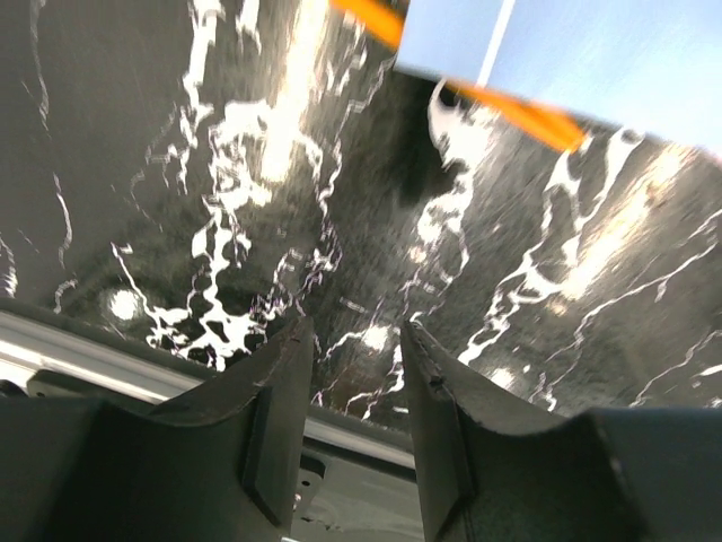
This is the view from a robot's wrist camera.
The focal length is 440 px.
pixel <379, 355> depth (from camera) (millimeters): 237
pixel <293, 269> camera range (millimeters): 213
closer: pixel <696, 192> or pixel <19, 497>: pixel <19, 497>
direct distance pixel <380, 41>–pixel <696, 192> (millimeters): 133
